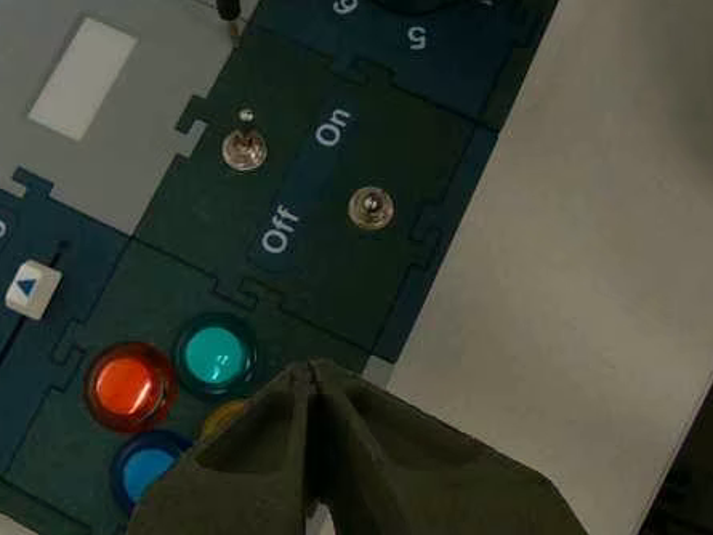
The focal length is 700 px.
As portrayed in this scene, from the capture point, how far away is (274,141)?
26.9 centimetres

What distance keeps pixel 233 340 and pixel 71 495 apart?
0.080m

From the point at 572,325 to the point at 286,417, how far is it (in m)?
0.273

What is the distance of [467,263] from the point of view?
35.3cm

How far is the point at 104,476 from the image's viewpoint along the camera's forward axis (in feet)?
0.782

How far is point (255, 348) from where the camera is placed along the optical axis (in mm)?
251

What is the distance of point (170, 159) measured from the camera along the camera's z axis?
263mm

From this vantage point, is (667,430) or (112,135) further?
(667,430)

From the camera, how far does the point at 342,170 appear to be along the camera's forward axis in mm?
269

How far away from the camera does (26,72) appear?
10.40 inches

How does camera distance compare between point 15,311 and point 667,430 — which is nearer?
point 15,311

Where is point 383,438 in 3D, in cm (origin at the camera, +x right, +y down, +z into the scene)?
(0.4, 2.4, 10.0)

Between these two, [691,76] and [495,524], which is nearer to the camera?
[495,524]

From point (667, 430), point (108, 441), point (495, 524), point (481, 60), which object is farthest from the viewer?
point (667, 430)

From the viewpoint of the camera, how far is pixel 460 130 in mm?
277

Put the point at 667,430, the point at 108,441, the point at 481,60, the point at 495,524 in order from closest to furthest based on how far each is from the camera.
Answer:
the point at 495,524
the point at 108,441
the point at 481,60
the point at 667,430

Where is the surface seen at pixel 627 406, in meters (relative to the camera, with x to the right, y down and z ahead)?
(0.128, 0.066, 0.350)

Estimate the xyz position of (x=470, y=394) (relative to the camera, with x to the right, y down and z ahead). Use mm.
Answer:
(53, 61, 341)

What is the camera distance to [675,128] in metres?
0.379

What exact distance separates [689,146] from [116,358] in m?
0.304

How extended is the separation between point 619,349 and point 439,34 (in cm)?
17.7

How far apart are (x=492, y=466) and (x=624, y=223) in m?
0.303

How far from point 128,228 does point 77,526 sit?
0.361 ft
